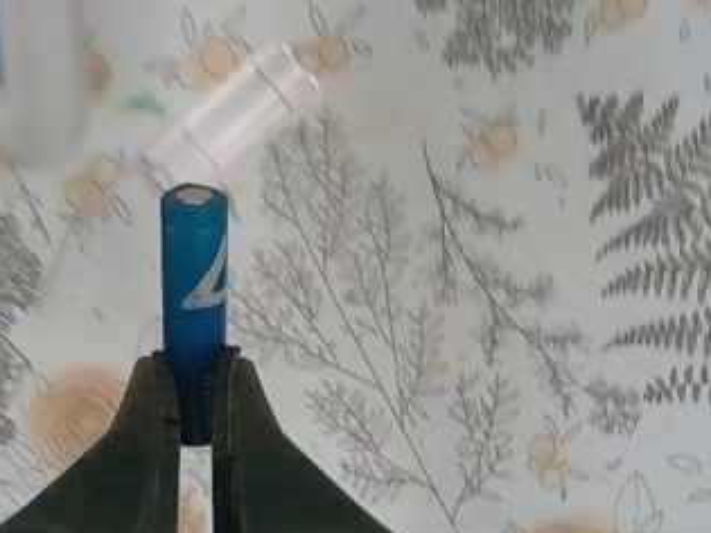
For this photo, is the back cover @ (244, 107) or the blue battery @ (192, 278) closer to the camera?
the blue battery

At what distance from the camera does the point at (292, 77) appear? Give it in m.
0.282 m

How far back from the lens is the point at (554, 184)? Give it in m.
0.301 m

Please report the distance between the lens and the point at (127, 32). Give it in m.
0.272 m

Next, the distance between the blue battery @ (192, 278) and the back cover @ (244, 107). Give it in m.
0.160 m

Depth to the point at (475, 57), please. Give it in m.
0.291 m

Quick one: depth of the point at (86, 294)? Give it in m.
0.281 m

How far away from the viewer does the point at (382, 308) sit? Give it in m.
0.298 m

